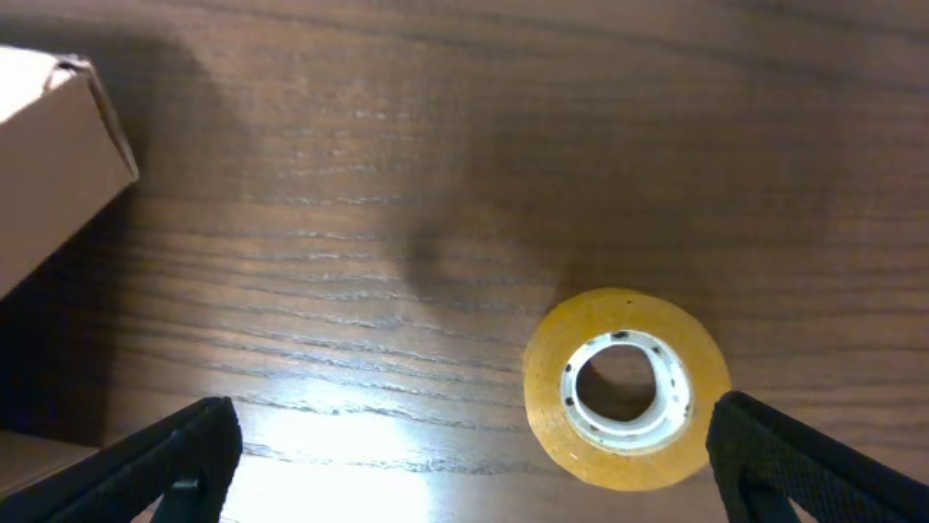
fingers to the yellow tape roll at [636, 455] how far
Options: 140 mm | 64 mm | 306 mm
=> 64 mm
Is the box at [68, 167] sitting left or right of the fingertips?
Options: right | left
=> left
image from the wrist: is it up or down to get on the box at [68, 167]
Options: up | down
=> up
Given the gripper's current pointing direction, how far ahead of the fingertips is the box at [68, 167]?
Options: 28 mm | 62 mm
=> 62 mm
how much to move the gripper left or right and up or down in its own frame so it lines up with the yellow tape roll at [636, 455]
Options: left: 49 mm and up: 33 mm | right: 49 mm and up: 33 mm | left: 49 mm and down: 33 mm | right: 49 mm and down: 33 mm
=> right: 49 mm and down: 33 mm
